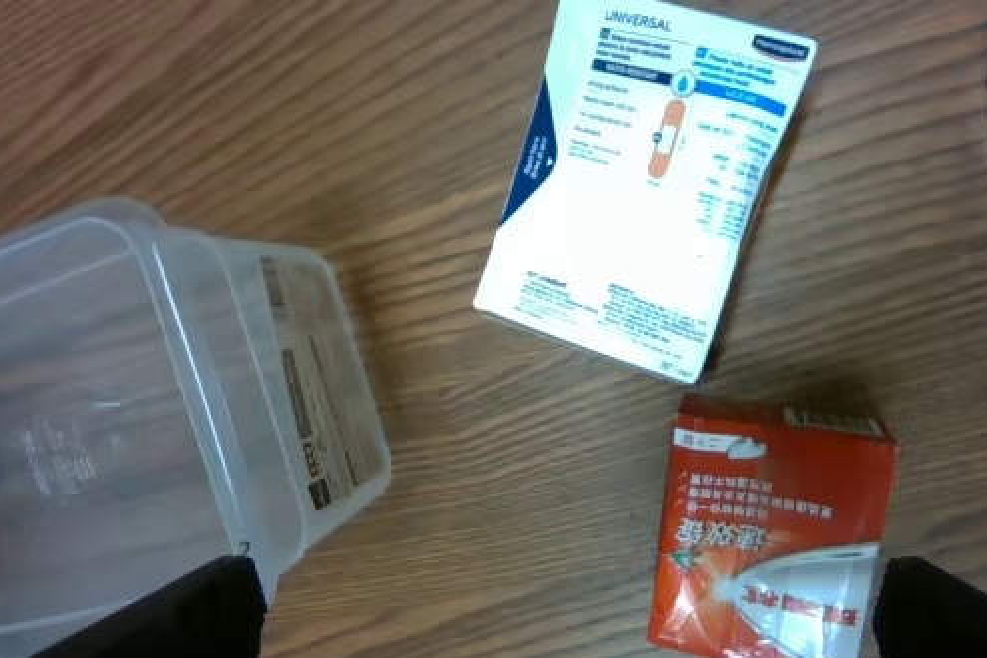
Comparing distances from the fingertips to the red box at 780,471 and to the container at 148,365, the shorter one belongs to the red box.
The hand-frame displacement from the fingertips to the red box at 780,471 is 72 mm right, 51 mm down and 106 mm forward.
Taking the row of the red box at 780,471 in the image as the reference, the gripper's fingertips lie below it.
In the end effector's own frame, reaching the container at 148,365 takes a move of 203 mm left, 64 mm down and 211 mm forward.
